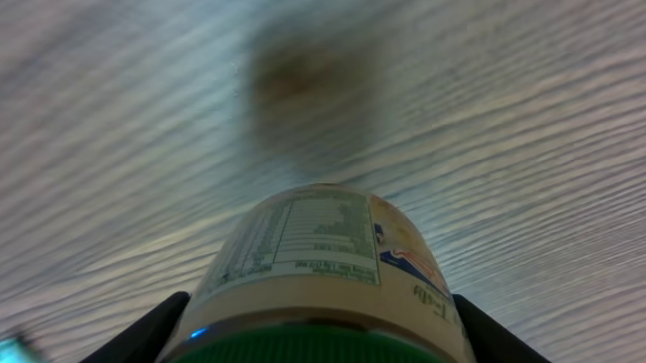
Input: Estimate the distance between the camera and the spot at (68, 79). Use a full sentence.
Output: The image puts the spot at (68, 79) at a depth of 174 millimetres.
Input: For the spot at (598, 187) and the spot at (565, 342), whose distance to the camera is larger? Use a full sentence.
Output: Measured from the camera, the farther of the spot at (598, 187) and the spot at (565, 342) is the spot at (565, 342).
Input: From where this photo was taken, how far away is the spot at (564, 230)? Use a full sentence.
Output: Along the camera's viewing axis, the spot at (564, 230) is 227 millimetres out.
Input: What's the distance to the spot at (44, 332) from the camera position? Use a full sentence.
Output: In camera coordinates, the spot at (44, 332) has a depth of 233 millimetres.
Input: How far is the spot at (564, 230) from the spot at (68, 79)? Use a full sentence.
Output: Going straight from the spot at (564, 230) to the spot at (68, 79) covers 294 millimetres.
